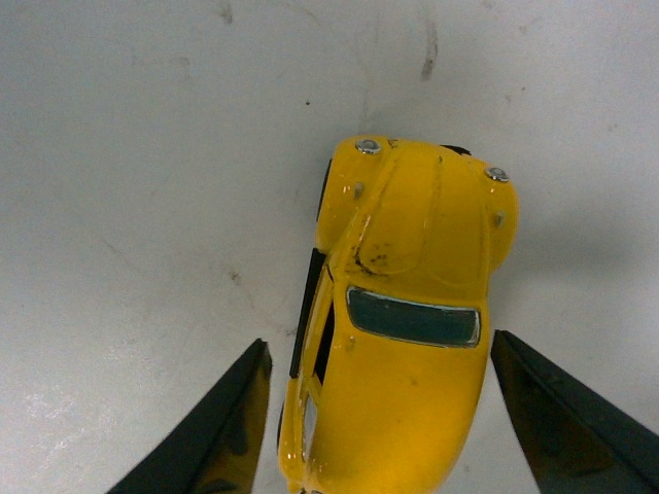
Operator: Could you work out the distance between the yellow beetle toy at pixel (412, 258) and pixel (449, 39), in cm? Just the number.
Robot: 6.7
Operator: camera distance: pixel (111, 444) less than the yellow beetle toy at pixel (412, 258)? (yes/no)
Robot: no
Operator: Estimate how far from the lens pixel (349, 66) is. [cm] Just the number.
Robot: 11.1
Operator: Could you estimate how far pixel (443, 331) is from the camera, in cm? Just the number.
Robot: 8.4
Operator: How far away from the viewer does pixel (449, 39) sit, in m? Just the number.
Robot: 0.112
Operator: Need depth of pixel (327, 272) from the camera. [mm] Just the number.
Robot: 95
